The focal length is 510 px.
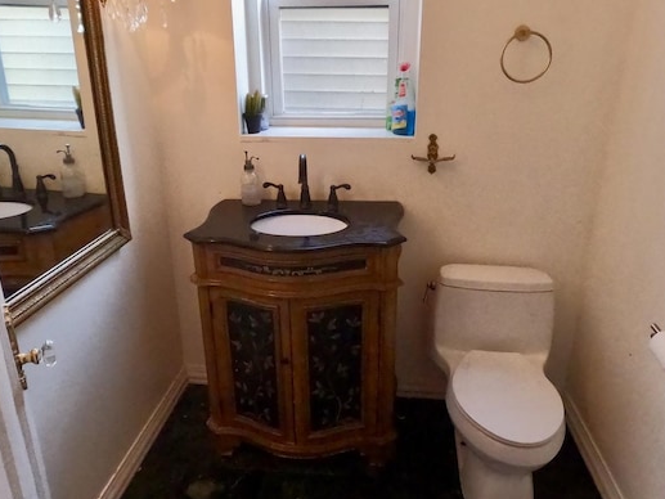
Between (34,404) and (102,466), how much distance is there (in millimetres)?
467

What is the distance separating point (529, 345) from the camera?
183 cm

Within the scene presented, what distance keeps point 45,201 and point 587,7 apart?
5.59 feet

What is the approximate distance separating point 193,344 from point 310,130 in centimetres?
107

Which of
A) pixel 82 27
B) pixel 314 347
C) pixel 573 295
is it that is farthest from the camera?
pixel 573 295

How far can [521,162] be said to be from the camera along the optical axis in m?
1.81

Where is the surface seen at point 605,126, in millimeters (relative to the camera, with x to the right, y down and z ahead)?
(934, -421, 1735)

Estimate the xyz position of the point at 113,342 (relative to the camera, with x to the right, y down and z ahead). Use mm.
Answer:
(-723, 308, 1703)

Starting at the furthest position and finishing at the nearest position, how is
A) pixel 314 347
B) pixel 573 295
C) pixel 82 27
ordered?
pixel 573 295
pixel 314 347
pixel 82 27

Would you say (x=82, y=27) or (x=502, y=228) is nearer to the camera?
(x=82, y=27)

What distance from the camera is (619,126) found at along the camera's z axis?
168 centimetres

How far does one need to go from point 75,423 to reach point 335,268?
881mm

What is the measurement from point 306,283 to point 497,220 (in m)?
0.81

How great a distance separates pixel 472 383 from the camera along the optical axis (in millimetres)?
1654

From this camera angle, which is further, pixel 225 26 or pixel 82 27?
pixel 225 26

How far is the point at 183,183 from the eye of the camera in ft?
6.52

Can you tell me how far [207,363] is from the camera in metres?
1.76

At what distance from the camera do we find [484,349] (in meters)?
1.86

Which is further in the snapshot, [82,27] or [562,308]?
[562,308]

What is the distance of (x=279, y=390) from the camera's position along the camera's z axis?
1710mm

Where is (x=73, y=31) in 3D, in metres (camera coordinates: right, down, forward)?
(-0.70, -0.59, 1.38)

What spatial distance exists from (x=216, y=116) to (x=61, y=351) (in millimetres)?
957

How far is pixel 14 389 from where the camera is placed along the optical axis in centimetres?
91
